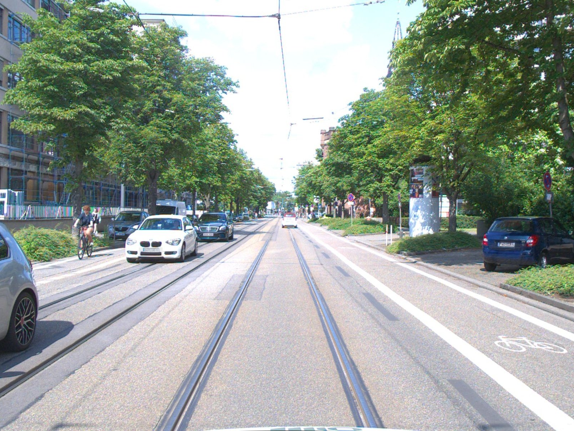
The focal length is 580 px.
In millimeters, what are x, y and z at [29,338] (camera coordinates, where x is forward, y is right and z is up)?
(6413, -2851, -1300)

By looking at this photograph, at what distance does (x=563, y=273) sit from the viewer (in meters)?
11.7

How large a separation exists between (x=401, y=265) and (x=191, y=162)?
32692mm

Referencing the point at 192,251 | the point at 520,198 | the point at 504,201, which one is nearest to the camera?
the point at 192,251

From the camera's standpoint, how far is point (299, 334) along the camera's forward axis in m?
7.52

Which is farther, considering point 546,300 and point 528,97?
point 528,97

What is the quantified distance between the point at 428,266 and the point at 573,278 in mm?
6894

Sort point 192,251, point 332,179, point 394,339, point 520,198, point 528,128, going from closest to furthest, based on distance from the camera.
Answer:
1. point 394,339
2. point 528,128
3. point 192,251
4. point 520,198
5. point 332,179

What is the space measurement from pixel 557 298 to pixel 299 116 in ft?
123

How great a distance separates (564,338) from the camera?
7552 mm

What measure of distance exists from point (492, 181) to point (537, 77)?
602 inches

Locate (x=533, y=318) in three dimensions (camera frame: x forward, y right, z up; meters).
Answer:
(9.04, 3.84, -1.53)

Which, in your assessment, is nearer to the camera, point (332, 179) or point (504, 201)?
point (504, 201)

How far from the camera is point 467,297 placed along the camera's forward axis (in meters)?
11.3

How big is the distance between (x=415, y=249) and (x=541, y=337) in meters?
16.0

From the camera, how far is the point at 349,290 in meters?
11.6

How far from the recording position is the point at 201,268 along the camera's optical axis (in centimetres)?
1592

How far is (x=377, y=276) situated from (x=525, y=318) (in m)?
5.87

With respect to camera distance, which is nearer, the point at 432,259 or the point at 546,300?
the point at 546,300

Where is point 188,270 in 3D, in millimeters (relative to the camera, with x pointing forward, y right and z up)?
(15370, -2623, -1394)

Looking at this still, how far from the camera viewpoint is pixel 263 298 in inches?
414

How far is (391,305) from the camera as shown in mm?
9964

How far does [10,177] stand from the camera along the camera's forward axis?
45162 millimetres
